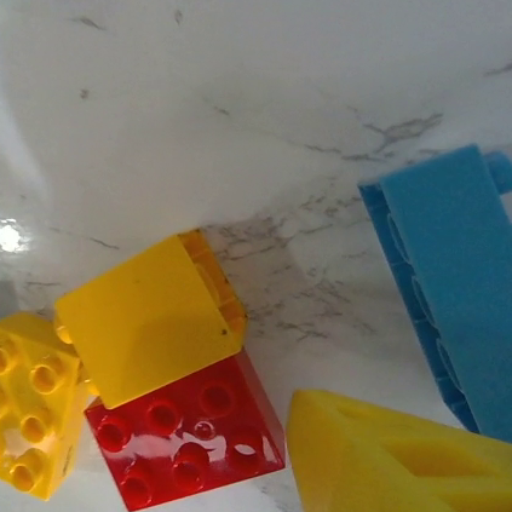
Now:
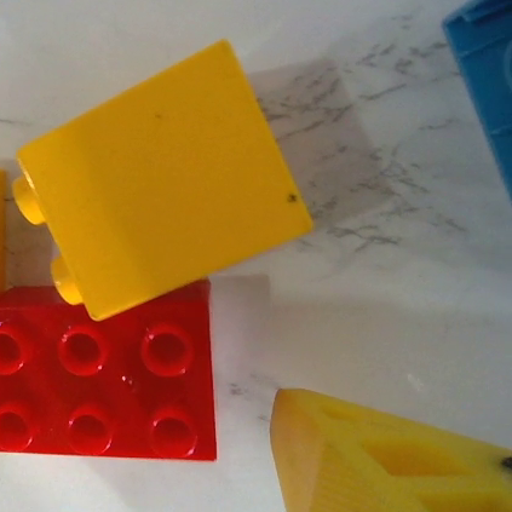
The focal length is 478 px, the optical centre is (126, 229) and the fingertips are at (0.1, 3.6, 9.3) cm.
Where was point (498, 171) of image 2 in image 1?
[399, 292]
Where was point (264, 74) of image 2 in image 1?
[233, 209]
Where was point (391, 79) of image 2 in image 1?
[322, 220]
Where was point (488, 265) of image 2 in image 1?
[393, 358]
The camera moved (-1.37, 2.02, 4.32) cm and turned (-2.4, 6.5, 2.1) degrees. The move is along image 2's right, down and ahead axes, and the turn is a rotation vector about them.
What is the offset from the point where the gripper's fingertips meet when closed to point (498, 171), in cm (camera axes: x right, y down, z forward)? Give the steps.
In image 1: (399, 292)
Lens distortion: small
Without the rotation = (399, 292) rotated by (2.4, -6.5, -2.1) degrees = (332, 260)
Disparity in x = 332 − 498 = -166 px
Pixels from centre = 332 − 126 = 206 px
Depth = (focal length × move right − pixels from centre × move ahead) ÷ disparity = (478 × (-1.37) − 206 × 4.32) ÷ (-166) = (-654.86 − 889.92) ÷ (-166) = -1544.78 ÷ (-166) = 9.3 cm
Right of the camera = (x − centre x) × depth ÷ focal length = (498 − 126) × 9.3 ÷ 478 = 7.2 cm
Down from the camera = (y − centre y) × depth ÷ focal length = (171 − 229) × 9.3 ÷ 478 = -1.1 cm
From the fingertips = (right, down, depth) − fingertips = (7.2, -1.1, 9.3) − (0.1, 3.6, 9.3) = (7.1, -4.7, 0.0) cm
Would closing now pinch that exact spot? no
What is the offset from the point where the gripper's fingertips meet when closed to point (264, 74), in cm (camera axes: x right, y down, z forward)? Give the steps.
In image 1: (233, 209)
Lens distortion: small
Without the rotation = (233, 209) rotated by (2.4, -6.5, -2.1) degrees = (176, 187)
Disparity in y = 187 − 74 = 113 px
Pixels from centre = 187 − 229 = -42 px
Depth = (focal length × move down − pixels from centre × move ahead) ÷ disparity = (478 × 2.02 − (-42) × 4.32) ÷ 113 = (965.56 − (-181.44)) ÷ 113 = 1147 ÷ 113 = 10.2 cm
Right of the camera = (x − centre x) × depth ÷ focal length = (264 − 126) × 10.2 ÷ 478 = 2.9 cm
Down from the camera = (y − centre y) × depth ÷ focal length = (74 − 229) × 10.2 ÷ 478 = -3.3 cm
From the fingertips = (right, down, depth) − fingertips = (2.9, -3.3, 10.2) − (0.1, 3.6, 9.3) = (2.8, -6.9, 0.9) cm
Would closing now pinch that exact spot? no
